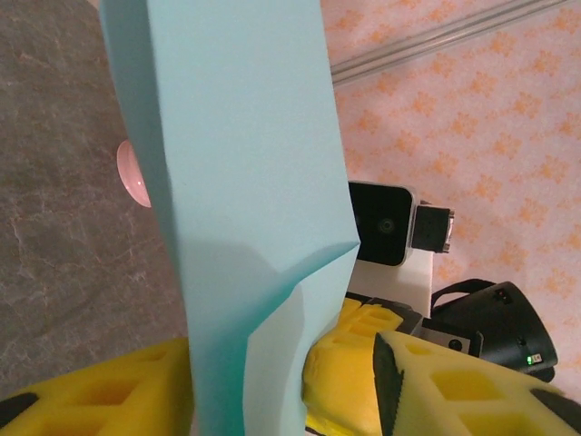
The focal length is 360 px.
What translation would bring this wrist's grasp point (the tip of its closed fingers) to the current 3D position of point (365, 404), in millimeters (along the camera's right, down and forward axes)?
(23, 21, 13)

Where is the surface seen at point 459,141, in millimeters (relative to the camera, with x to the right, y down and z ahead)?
(357, -160, 731)

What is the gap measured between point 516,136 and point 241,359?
0.801 meters

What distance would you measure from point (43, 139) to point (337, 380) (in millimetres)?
352

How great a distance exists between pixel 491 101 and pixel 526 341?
0.656m

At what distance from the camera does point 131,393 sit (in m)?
0.064

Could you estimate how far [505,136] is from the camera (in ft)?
2.323

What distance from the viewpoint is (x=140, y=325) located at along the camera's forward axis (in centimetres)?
39.1

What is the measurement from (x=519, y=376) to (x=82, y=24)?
1.811 ft

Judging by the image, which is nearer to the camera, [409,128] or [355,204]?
[355,204]

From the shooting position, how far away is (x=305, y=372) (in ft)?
0.357

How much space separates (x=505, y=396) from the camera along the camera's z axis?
0.061 m

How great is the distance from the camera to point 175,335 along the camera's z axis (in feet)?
1.479

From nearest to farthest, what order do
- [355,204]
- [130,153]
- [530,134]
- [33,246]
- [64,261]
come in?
[355,204] → [33,246] → [64,261] → [130,153] → [530,134]

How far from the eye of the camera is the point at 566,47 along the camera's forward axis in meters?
0.699

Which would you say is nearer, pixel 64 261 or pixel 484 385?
pixel 484 385

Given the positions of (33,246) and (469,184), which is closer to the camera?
(33,246)

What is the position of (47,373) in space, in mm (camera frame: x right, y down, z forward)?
(-184, 119, 272)

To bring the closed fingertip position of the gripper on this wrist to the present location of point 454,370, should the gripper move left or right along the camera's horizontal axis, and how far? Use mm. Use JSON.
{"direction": "right", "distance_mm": 32}

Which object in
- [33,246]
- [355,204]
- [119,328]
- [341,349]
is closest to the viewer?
[341,349]

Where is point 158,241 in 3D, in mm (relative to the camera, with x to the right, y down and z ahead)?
(-170, 30, 474)

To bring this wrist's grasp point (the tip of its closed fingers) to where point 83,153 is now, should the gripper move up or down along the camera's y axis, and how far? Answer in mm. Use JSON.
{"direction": "up", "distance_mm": 104}

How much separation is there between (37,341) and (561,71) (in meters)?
0.931

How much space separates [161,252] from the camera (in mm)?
473

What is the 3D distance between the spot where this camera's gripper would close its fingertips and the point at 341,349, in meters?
0.026

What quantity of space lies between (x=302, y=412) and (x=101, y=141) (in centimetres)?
40.3

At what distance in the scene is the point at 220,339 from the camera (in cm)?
7.8
